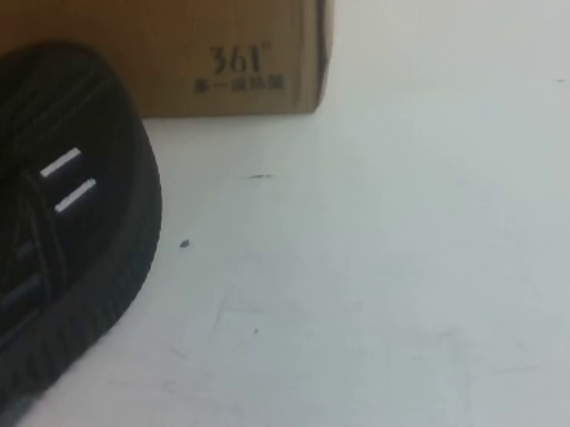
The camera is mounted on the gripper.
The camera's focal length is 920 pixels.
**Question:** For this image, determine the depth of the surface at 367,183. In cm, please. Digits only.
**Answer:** 36.2

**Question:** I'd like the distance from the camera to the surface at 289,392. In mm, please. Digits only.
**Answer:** 282

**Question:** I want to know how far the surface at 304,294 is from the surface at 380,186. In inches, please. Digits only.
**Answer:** 2.6

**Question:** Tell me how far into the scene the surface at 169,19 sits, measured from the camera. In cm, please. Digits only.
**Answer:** 38.2

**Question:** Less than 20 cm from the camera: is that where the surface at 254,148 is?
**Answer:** No.

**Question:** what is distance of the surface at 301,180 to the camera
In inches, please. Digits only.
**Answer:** 14.4

